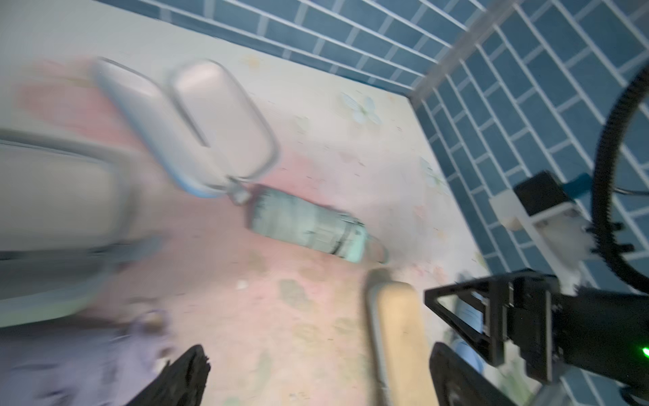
The open blue sleeve at (217, 119) has a depth from the camera of 12.8 inches.
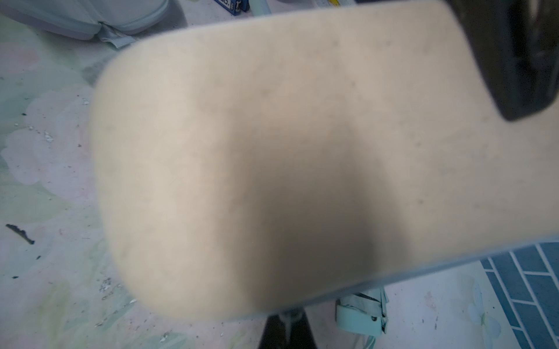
The mint umbrella at (361, 314) has a depth from the camera of 9.6 inches.
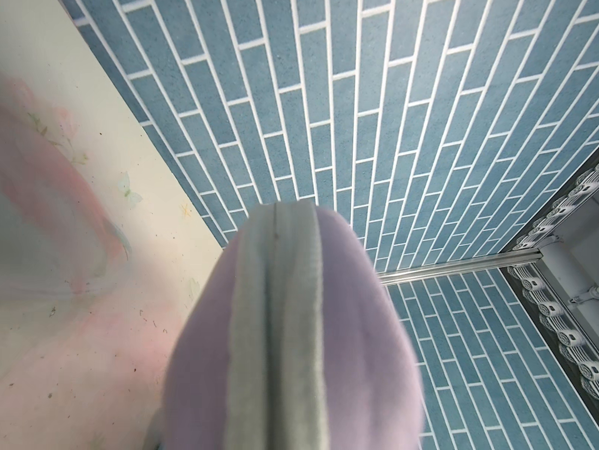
The point at (354, 217) has a depth from the camera of 24.5 inches.
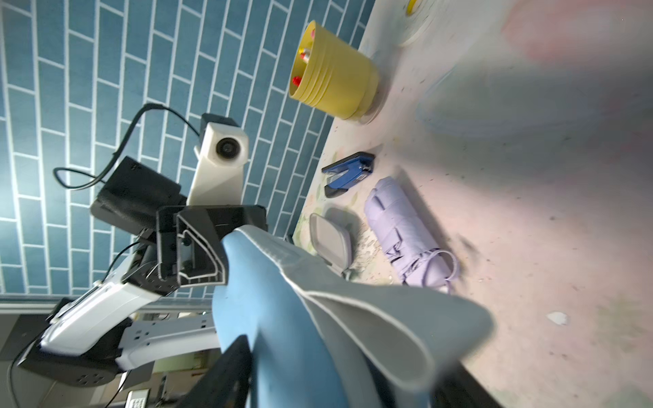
The point at (592, 384) has a depth from the camera of 6.3 inches.
